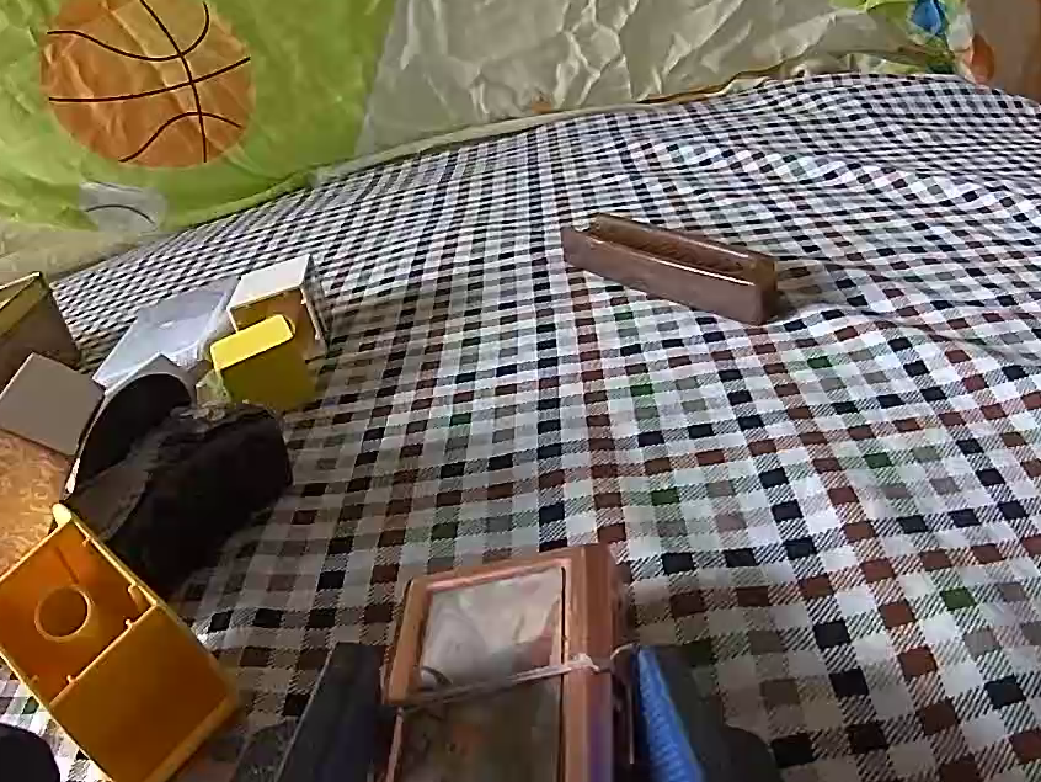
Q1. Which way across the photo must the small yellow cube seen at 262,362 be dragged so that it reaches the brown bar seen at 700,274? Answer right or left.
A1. right

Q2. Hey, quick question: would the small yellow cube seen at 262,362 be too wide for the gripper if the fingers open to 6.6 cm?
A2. no

